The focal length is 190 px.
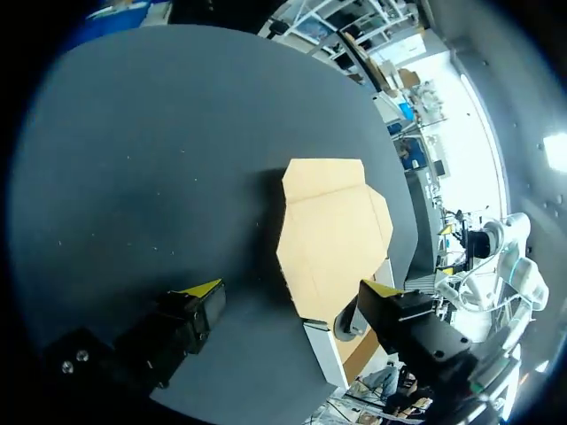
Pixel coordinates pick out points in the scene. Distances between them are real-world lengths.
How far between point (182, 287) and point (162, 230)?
0.050m

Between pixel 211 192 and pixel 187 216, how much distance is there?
0.032m

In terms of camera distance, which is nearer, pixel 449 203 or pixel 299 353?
pixel 299 353

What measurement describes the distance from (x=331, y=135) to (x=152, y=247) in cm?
32.3

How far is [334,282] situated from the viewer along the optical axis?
7.63 inches

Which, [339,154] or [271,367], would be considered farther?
[339,154]

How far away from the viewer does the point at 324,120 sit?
31.0 centimetres

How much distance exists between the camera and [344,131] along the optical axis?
35.1 centimetres

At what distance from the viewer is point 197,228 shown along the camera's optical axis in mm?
148

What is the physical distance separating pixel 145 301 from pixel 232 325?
0.084m

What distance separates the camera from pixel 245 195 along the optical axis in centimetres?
18.5

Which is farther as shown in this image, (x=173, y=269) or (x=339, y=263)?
(x=339, y=263)

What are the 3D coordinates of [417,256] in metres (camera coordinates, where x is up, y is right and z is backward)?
(-0.260, 0.876, -1.067)

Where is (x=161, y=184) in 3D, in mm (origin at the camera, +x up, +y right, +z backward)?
(30, -113, -131)

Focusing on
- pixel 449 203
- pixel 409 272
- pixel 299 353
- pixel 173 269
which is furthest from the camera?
pixel 449 203

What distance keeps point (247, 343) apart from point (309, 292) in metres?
0.084

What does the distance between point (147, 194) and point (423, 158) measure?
4355 mm

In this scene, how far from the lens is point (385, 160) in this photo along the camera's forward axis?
19.73 inches

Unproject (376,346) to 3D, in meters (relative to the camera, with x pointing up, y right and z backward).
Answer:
(-0.237, 0.158, -0.260)

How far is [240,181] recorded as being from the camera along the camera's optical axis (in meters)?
0.183

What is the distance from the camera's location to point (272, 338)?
0.566ft

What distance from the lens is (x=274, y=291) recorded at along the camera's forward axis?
18.6 cm

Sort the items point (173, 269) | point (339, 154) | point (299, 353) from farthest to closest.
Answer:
point (339, 154)
point (299, 353)
point (173, 269)
